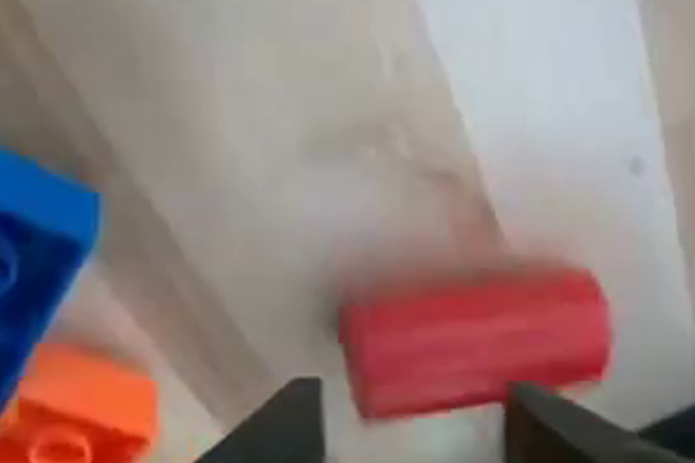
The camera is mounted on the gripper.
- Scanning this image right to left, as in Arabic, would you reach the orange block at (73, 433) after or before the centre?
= after
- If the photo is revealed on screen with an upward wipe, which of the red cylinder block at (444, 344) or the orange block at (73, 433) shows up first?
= the orange block
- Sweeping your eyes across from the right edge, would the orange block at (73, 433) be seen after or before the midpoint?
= after
